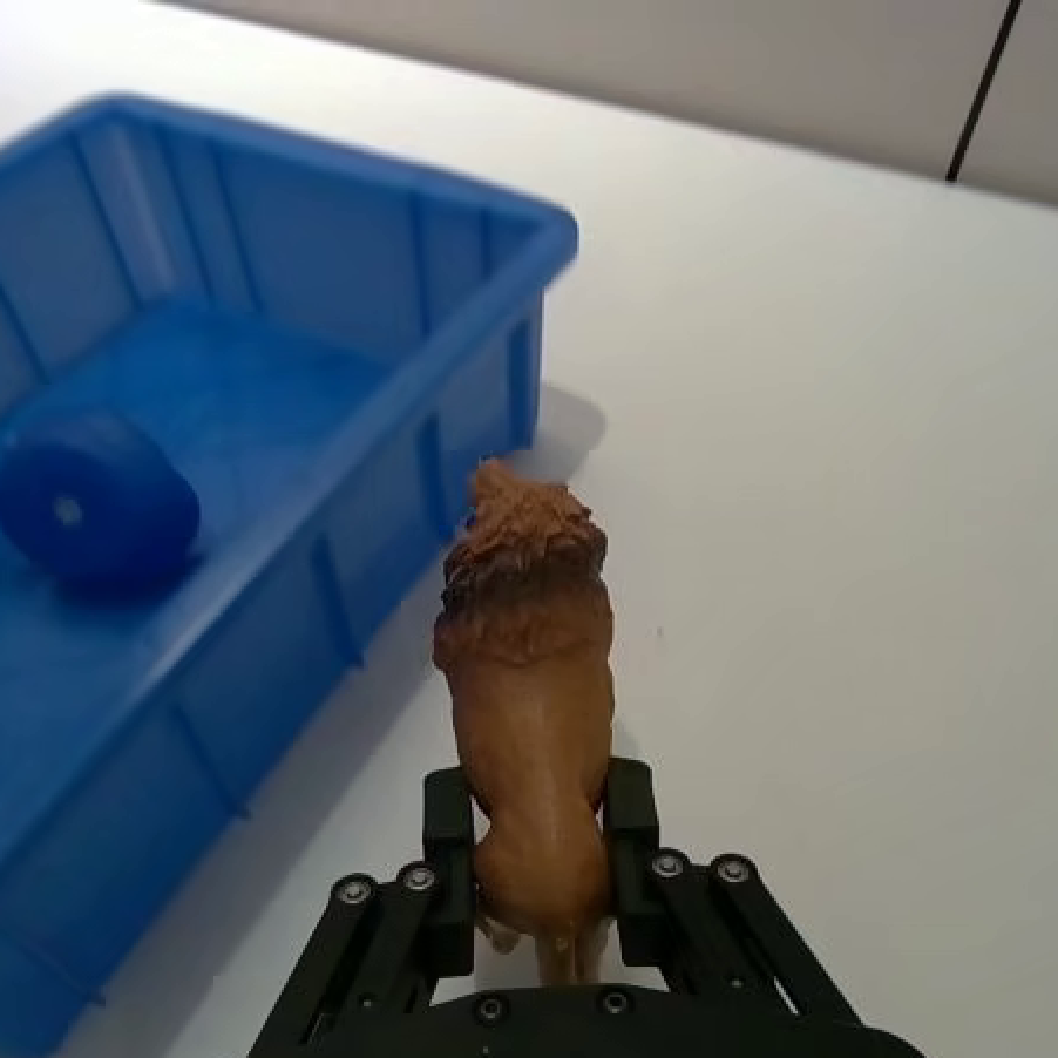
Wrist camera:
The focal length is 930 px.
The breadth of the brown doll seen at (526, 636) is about 2.8 cm.
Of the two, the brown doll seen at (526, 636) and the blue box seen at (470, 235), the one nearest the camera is the brown doll.
